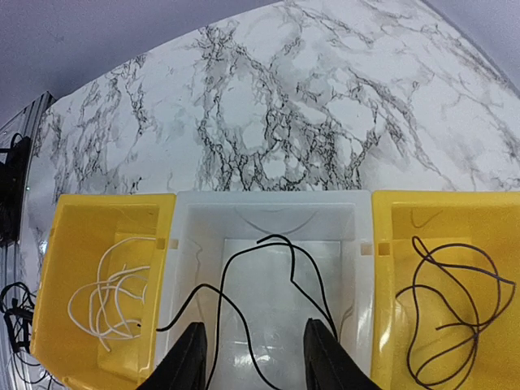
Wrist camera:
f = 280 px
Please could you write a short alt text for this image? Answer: Black and white cables in yellow and white bins on a marble-patterned table, seen from above a gripper.
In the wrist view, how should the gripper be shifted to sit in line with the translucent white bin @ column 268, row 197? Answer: Translate 0.3 inches right and 0.5 inches up.
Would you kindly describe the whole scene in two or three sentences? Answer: Three open bins sit in a row on a white table with dark marble-like veining: a yellow one on each side and a whitish one in the middle. The left bin holds a tangle of white cable, the right bin holds dark cable, and a black cable lies in the middle bin and reaches over the edge of the left one. Two dark gripper fingers show at the bottom edge, and some dark equipment and wires can be seen at the left.
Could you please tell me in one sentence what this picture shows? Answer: The picture shows a white bin between two yellow bins on a marble-patterned table, with thin cables lying in all three.
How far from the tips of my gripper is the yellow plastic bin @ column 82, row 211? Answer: The yellow plastic bin @ column 82, row 211 is 7.2 inches away.
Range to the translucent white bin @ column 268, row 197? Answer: The translucent white bin @ column 268, row 197 sits about 6.4 inches away.
